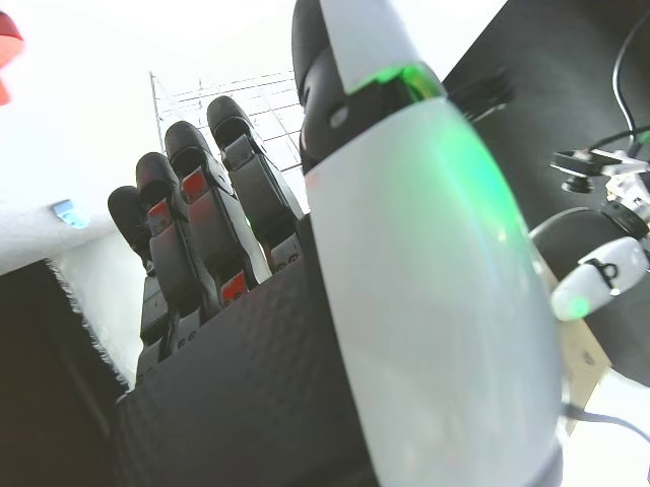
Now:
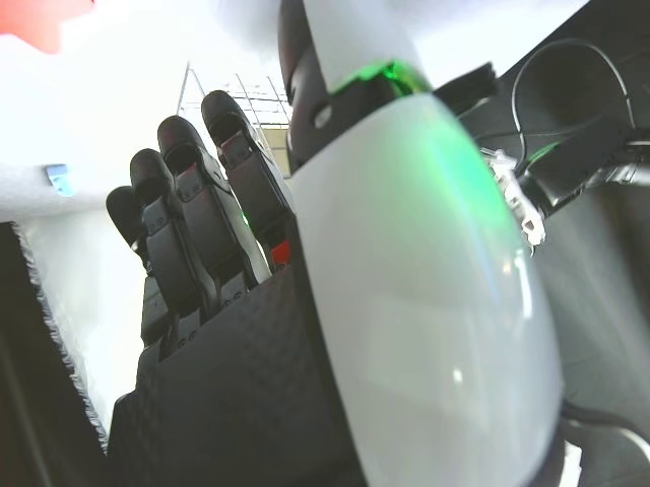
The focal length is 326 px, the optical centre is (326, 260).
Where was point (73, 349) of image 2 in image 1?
[123, 366]
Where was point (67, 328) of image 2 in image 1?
[114, 348]
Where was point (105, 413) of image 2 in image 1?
hidden
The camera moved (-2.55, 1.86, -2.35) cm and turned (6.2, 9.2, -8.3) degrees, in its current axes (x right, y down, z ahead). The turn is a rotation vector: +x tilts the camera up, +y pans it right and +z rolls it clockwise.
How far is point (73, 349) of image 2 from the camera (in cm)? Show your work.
Same point in image 1: (123, 366)
Lens distortion: too large to triangulate
Estimated depth ~ 26.8 cm
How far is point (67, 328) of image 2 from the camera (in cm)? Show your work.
Same point in image 1: (114, 348)
Lens distortion: too large to triangulate
Estimated depth ~ 26.7 cm
